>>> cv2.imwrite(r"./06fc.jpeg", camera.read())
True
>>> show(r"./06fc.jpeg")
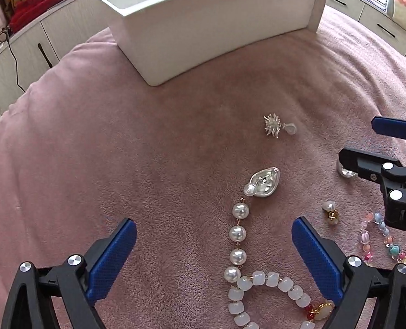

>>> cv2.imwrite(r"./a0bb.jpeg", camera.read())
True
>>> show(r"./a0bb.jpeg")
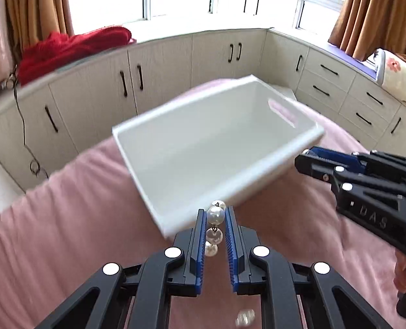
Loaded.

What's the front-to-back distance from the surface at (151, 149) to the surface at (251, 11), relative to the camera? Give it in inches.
~51.5in
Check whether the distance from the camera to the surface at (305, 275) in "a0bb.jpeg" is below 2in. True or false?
false
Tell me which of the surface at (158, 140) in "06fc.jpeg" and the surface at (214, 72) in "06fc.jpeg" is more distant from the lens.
the surface at (214, 72) in "06fc.jpeg"
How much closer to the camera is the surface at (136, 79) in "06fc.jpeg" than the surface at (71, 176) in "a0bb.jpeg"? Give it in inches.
5.4in
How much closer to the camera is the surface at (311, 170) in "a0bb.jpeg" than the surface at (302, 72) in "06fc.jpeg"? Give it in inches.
1.7in
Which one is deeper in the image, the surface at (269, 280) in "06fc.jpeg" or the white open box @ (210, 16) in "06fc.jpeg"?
the white open box @ (210, 16) in "06fc.jpeg"
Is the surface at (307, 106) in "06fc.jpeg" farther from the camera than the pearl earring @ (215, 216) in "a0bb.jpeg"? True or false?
true
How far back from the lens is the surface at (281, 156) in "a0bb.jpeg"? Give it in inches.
~9.7in
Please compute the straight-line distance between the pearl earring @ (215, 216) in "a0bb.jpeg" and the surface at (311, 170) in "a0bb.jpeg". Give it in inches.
~3.7in
